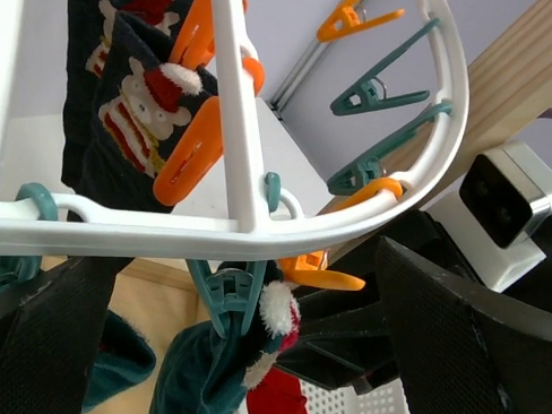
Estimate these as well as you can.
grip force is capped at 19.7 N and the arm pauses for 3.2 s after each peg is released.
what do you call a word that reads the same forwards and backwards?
it's called a palindrome.
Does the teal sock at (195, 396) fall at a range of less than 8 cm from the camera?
No.
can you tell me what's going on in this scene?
a white hanging frame with orange and teal pegs fills much of the view, and dark fabric items with festive decorations are clipped to it. dark gripper fingers show at the bottom corners, and part of some black and white equipment is on the right.
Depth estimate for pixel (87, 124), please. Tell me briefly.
About 28.2 cm.
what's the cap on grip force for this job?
grip force is capped at 19.7 N.
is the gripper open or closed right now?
it looks open
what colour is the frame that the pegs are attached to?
the frame is white.
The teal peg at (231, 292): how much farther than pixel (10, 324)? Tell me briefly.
My estimate is 7.7 cm.
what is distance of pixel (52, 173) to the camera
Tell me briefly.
Somewhere near 59.5 cm.
